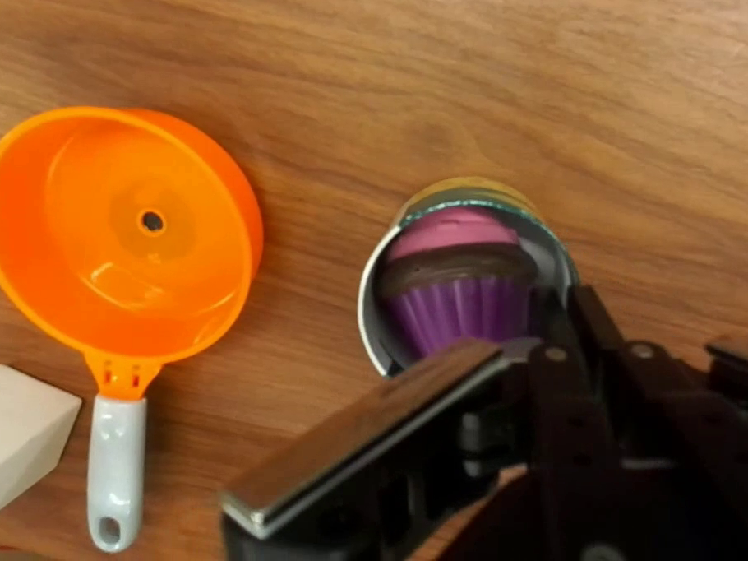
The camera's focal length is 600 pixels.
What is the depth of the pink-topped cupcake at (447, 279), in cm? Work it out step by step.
True span ≈ 4.7 cm
Opposite edges: (378, 293), (534, 263)
Apparent span = √((534 − 378)² + (293 − 263)²) = 159 px
Depth = focal length × true span ÷ apparent span = 600 × 4.7 ÷ 159 = 17.7 cm
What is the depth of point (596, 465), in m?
0.087
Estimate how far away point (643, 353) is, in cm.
12.8
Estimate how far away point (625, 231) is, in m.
0.228
